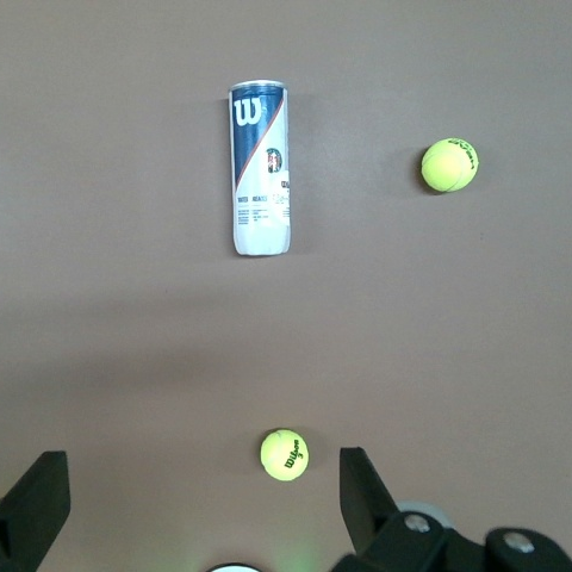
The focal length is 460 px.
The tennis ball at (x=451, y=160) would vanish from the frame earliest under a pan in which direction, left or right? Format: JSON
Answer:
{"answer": "left"}
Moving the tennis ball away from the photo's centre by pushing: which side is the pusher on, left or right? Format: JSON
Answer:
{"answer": "left"}
